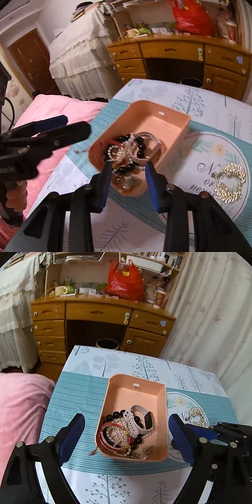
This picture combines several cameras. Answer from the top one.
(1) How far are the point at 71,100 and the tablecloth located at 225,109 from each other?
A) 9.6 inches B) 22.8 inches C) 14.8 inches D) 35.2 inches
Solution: D) 35.2 inches
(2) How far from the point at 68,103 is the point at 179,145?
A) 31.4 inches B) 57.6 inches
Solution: A) 31.4 inches
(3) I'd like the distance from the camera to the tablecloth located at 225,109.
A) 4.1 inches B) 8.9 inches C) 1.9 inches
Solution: B) 8.9 inches
